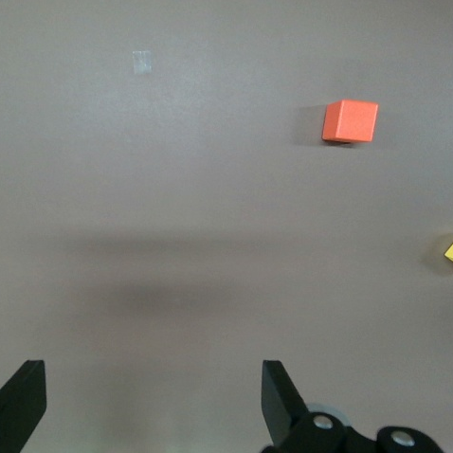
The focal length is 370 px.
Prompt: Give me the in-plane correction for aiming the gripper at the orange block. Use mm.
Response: 235 millimeters right and 179 millimeters up

